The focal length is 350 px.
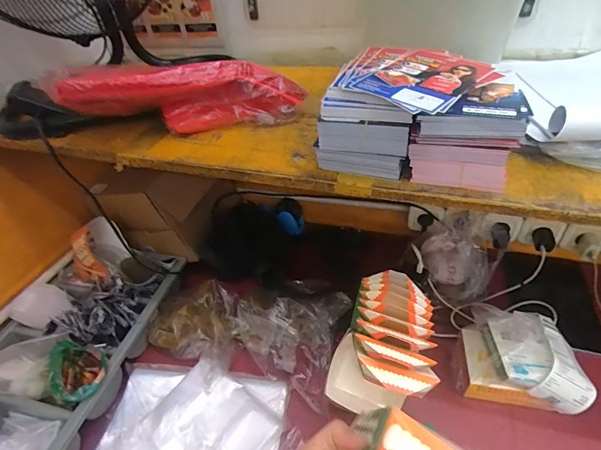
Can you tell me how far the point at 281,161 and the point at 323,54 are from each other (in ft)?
1.478

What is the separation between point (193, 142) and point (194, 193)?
29.6 cm

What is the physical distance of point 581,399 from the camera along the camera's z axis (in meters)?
0.551

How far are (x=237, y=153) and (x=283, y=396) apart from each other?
448 millimetres

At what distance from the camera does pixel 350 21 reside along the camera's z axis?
2.429ft

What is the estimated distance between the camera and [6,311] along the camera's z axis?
0.734 meters

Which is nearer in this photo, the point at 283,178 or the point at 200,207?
the point at 283,178

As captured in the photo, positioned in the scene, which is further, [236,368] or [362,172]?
[236,368]

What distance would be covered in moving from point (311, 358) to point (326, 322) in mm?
88

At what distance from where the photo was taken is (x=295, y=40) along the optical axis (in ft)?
2.627

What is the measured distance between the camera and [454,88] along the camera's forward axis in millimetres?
368

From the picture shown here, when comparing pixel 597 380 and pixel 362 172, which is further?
pixel 597 380

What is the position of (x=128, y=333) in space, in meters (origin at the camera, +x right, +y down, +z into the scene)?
(-0.343, 0.217, 0.698)

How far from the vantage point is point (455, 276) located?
0.762 m

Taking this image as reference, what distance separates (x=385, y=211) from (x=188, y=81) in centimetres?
62.2

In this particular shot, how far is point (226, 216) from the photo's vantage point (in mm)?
911

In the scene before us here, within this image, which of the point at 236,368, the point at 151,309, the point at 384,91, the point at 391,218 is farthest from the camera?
the point at 391,218

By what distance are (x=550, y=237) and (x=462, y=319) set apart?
258 millimetres

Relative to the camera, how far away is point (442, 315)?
80.1cm

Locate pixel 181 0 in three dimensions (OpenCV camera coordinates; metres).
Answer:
(-0.272, -0.513, 0.801)

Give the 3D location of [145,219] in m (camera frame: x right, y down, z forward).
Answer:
(-0.374, -0.014, 0.843)

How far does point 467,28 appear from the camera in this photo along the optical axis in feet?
1.681

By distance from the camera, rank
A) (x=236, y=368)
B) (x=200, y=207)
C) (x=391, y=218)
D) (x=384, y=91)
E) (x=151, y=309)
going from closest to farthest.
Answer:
(x=384, y=91) < (x=236, y=368) < (x=151, y=309) < (x=200, y=207) < (x=391, y=218)
